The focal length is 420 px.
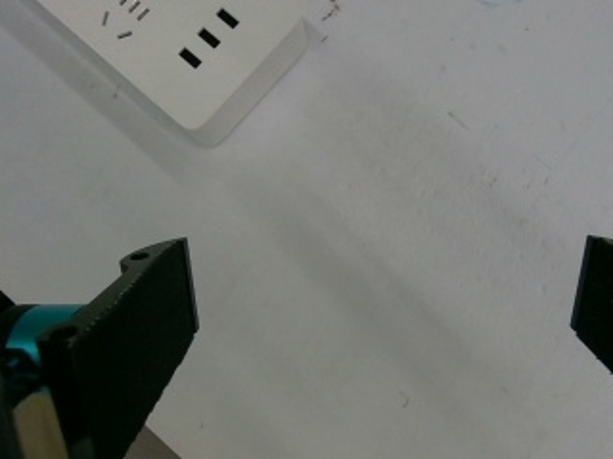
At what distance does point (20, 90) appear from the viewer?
9.75 inches

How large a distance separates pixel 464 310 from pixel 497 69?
5.44 inches

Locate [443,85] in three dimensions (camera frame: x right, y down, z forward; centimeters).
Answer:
(7.8, -8.2, 23.1)

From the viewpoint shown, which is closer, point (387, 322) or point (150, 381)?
point (150, 381)

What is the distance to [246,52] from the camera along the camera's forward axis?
0.688ft

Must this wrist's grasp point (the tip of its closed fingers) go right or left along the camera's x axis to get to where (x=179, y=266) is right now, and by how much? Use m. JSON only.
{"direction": "left", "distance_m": 0.047}

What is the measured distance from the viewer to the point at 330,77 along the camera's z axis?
9.29 inches

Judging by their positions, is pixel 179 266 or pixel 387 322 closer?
pixel 179 266

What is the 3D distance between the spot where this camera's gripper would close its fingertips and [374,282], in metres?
0.116

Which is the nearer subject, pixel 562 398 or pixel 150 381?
pixel 150 381

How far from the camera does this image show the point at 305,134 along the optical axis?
0.234 metres

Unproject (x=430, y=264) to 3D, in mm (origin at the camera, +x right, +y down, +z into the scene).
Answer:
(68, 19, 222)

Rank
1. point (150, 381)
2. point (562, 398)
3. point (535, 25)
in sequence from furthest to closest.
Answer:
point (535, 25)
point (562, 398)
point (150, 381)

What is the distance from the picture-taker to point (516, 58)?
0.752ft

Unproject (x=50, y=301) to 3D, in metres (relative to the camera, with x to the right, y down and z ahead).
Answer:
(-0.138, 0.039, 0.235)

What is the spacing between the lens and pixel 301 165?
0.232 meters

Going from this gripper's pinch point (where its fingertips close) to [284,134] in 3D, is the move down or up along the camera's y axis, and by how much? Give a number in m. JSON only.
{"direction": "up", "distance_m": 0.062}

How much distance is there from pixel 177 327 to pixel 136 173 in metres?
0.166

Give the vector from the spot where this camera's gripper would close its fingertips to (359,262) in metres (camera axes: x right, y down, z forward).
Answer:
(0.011, 0.010, 0.114)

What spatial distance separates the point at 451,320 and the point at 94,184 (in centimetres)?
21.0

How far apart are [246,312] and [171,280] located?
0.451 ft

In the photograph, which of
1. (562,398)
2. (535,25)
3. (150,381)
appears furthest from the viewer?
(535,25)

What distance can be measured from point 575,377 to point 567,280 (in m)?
0.052

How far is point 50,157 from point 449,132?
224 mm

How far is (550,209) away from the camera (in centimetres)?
22.0

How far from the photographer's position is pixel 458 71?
0.758ft

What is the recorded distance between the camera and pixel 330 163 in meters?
0.231
